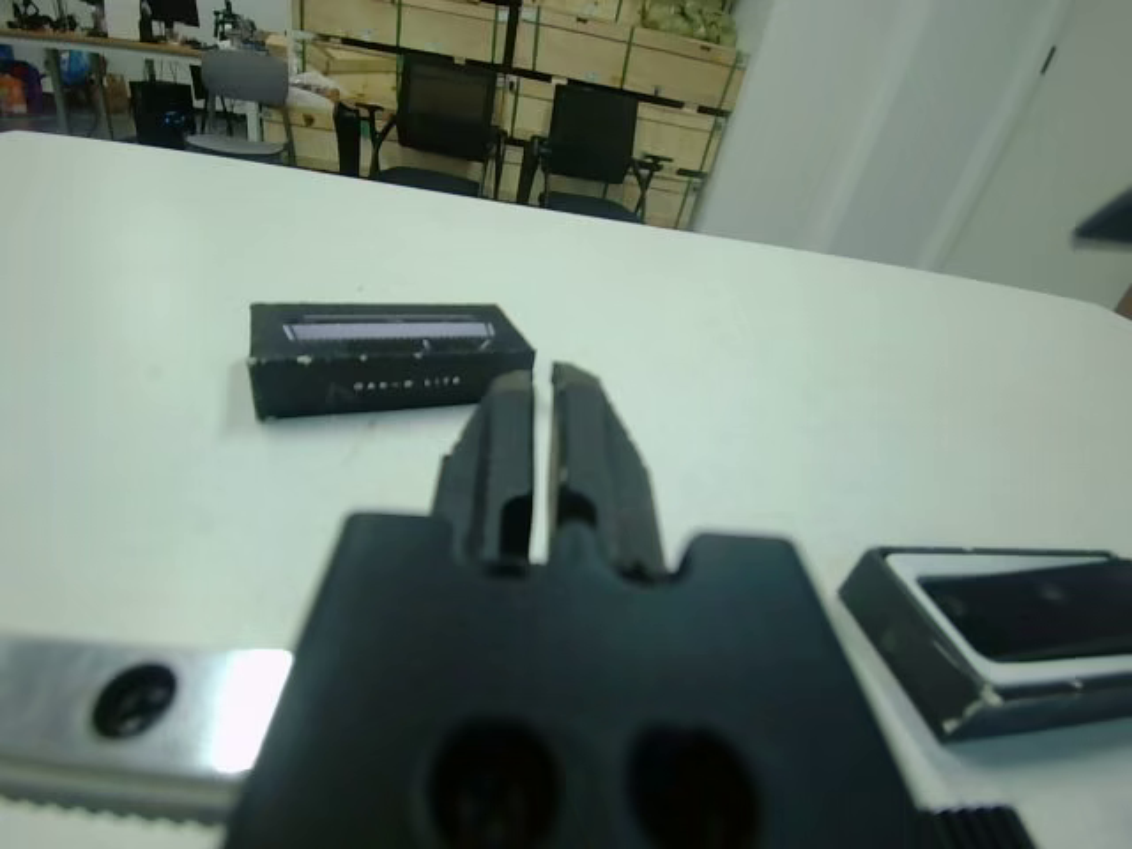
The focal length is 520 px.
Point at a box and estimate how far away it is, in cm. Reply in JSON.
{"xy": [321, 358], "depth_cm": 19.1}
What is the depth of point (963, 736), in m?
0.128
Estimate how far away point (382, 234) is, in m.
0.414
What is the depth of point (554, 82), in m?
2.199
